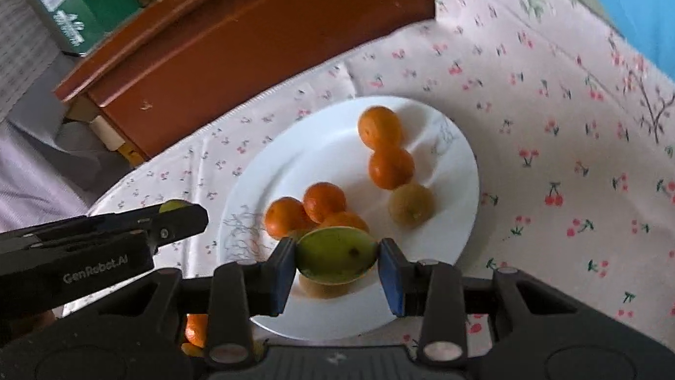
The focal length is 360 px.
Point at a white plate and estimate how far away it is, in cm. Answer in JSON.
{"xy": [322, 146], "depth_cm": 31.7}
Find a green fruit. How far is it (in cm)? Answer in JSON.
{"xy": [330, 254], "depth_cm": 13.7}
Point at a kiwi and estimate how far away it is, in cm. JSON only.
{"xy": [412, 203], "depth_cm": 21.8}
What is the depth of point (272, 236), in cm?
25.9
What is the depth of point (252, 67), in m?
0.396
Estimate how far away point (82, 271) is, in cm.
11.5
